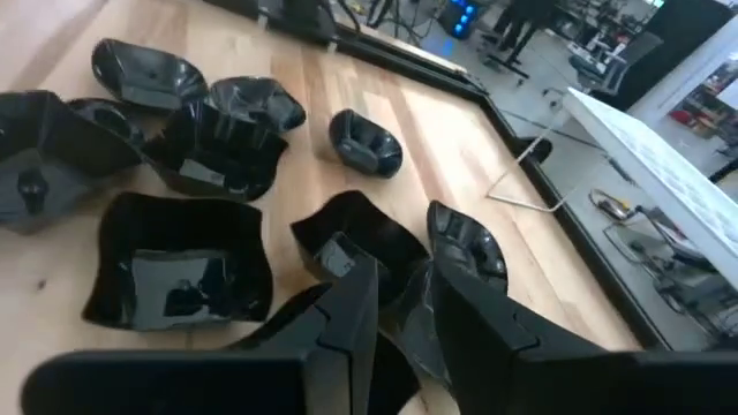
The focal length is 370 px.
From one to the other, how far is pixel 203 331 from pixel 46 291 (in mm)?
83

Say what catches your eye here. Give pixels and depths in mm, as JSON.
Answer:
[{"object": "square plate", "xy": [346, 242], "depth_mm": 312}]

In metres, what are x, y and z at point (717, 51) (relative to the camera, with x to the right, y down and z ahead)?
(3.715, -1.686, 3.987)

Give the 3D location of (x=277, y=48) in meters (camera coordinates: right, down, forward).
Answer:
(-0.126, -0.222, 0.520)

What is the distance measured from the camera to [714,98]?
161.93 inches

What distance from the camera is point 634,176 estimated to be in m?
0.310

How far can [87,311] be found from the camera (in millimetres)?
179

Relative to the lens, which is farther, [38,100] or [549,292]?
[549,292]

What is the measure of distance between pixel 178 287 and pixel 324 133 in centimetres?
24.5

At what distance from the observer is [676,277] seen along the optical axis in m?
2.429

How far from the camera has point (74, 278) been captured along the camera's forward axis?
211mm

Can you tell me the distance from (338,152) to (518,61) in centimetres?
492.1

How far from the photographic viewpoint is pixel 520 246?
429 millimetres

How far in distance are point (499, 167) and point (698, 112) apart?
17.076 ft

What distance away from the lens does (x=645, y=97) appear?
457.2 cm

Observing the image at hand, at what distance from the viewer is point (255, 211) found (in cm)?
25.9
